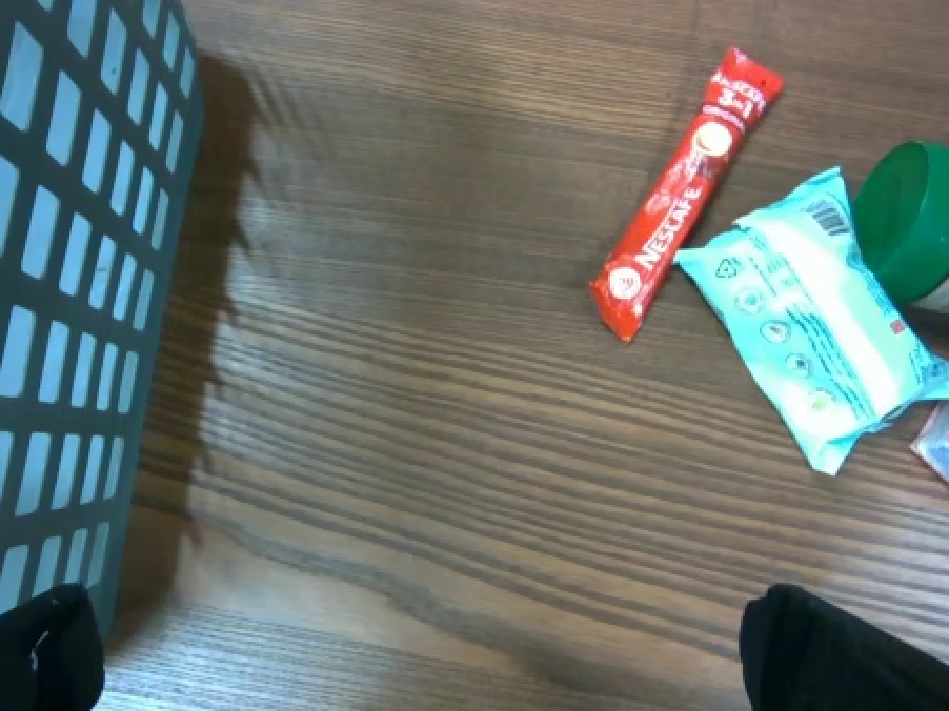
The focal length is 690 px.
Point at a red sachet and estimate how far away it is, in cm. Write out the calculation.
Location: (745, 87)
Opposite edges: (604, 320), (757, 66)
Apparent size = sqrt((757 - 604)^2 + (320 - 66)^2) = 297 px
Actual size: about 14.9 cm
Distance = focal length * actual size / apparent size = 690 * 14.9 / 297 = 34.6 cm
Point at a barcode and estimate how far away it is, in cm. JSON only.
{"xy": [823, 211], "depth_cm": 30.1}
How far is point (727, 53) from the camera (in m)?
0.349
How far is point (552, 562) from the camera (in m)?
0.323
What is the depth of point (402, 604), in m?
0.324
